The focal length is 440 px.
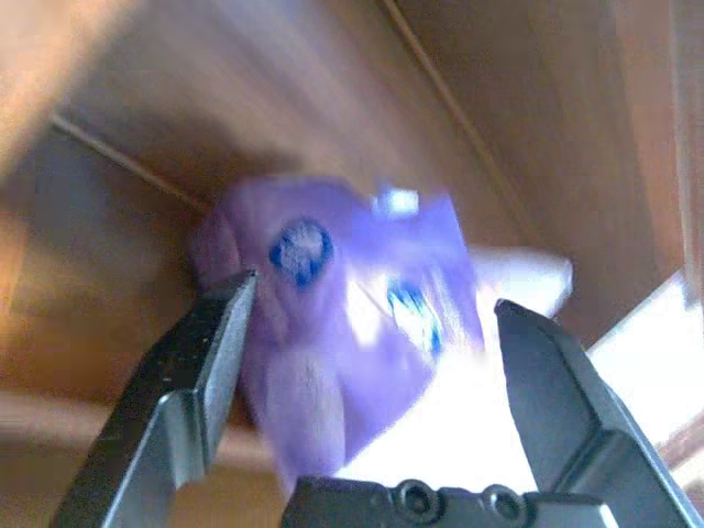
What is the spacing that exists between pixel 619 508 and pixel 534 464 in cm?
2.4

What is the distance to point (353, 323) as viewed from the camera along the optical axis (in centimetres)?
14.0

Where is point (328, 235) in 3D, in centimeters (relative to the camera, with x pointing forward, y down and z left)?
(14.6, -1.0, 0.8)

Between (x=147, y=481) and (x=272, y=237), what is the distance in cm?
9.9

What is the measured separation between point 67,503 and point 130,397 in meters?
0.017

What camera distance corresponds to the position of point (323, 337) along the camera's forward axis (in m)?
0.138

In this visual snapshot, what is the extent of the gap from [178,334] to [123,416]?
0.019 metres

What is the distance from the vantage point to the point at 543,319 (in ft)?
0.341

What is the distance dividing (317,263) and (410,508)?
8.8cm

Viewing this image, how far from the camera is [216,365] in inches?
3.09

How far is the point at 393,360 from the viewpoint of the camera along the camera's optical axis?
0.146m

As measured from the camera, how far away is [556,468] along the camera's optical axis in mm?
86

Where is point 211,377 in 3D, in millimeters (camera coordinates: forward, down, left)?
(76, 20, 24)

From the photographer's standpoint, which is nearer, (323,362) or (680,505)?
(680,505)

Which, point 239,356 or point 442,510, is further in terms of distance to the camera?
point 239,356

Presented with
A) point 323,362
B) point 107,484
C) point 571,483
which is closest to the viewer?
point 107,484

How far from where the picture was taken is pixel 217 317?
3.45 inches

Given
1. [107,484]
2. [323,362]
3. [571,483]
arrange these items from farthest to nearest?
[323,362]
[571,483]
[107,484]

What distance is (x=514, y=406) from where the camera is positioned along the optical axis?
109 millimetres

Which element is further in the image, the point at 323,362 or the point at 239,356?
the point at 323,362

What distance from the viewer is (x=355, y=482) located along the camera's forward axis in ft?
0.222

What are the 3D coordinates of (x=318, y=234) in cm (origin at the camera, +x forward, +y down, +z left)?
(14.8, -1.0, 1.1)

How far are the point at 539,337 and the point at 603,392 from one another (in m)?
0.020
